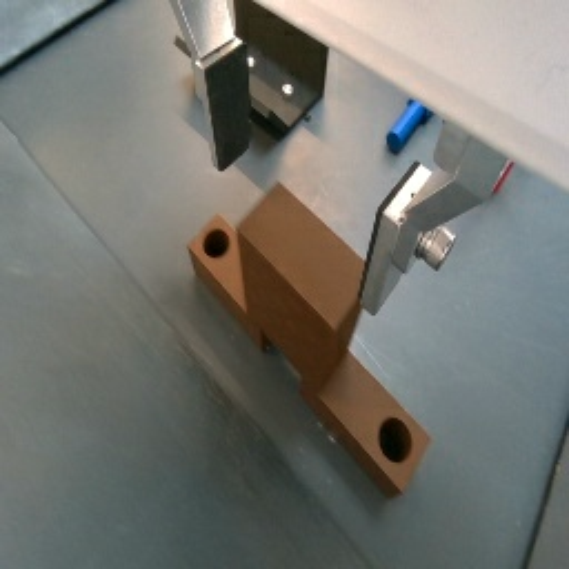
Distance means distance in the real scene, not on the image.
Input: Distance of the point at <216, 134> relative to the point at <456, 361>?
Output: It comes to 201mm.
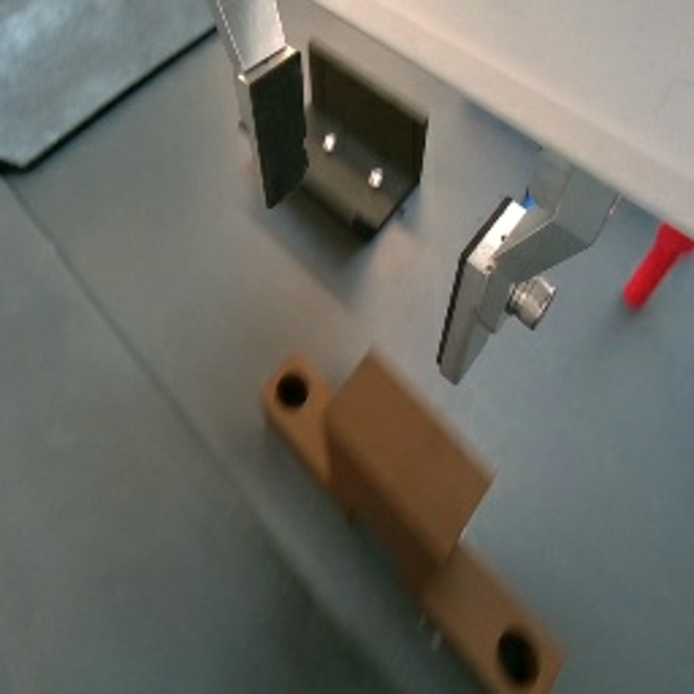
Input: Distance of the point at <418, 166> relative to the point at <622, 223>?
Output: It comes to 161mm.
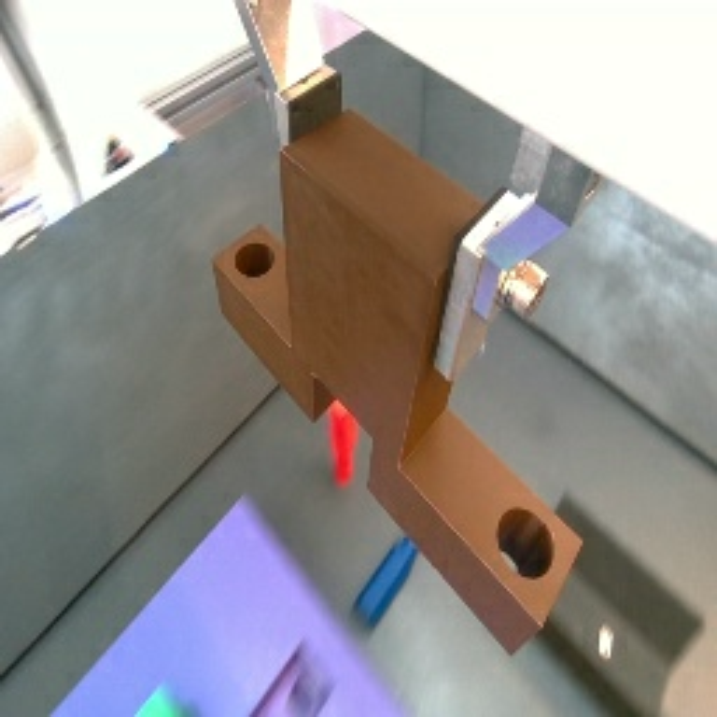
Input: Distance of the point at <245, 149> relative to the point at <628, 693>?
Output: It comes to 478mm.
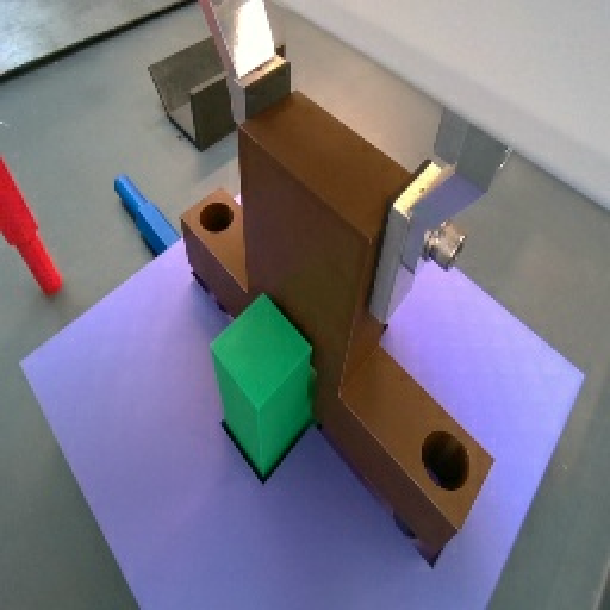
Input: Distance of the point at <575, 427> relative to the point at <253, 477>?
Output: It comes to 230mm.
